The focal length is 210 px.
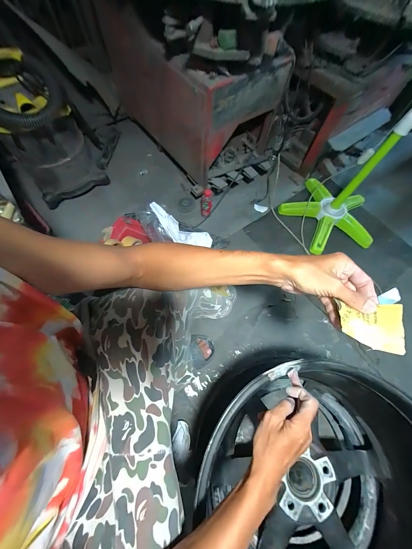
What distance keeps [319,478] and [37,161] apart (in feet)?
4.587

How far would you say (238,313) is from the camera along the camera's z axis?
2.761 ft

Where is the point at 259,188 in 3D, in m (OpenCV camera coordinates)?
(0.288, -0.466, 1.145)

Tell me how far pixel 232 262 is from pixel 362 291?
0.184 meters

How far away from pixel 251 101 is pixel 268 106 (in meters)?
0.097

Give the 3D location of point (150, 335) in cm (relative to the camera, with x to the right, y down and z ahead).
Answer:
(-9.8, 10.9, 37.6)

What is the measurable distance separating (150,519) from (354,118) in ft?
4.630

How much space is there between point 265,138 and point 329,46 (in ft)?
1.167

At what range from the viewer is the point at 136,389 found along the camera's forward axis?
357 mm

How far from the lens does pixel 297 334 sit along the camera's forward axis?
849 millimetres

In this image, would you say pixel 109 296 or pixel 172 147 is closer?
pixel 109 296

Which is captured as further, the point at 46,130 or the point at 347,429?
the point at 46,130

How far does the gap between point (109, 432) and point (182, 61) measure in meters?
1.071

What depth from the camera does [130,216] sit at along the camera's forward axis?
33.69 inches

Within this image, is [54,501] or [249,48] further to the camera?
[249,48]

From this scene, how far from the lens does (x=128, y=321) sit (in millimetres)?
396

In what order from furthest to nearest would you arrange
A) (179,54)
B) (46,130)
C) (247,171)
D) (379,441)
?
(247,171), (46,130), (179,54), (379,441)

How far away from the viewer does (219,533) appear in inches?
10.42

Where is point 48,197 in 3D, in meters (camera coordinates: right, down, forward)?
(-0.786, -0.384, 1.050)

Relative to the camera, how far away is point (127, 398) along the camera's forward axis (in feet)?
1.167

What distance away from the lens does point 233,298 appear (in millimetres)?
742

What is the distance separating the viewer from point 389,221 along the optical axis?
106.2cm

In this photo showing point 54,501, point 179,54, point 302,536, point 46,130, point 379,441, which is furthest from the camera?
point 46,130
